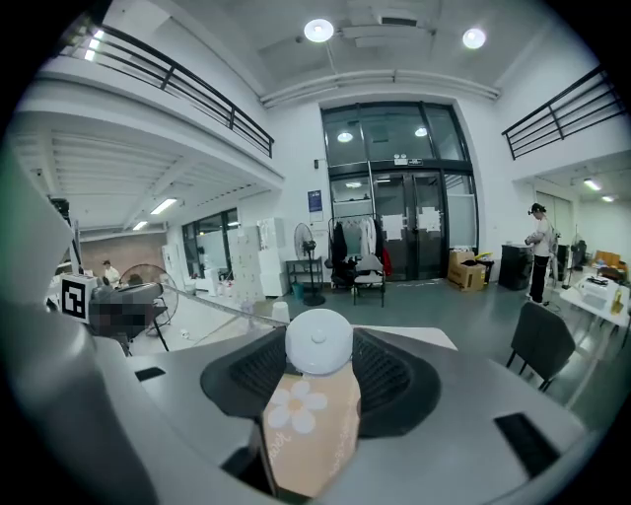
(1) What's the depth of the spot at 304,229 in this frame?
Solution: Around 9.2 ft.
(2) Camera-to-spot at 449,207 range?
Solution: 9.0 ft or so.
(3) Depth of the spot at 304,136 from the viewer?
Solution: 9.7 ft or so.
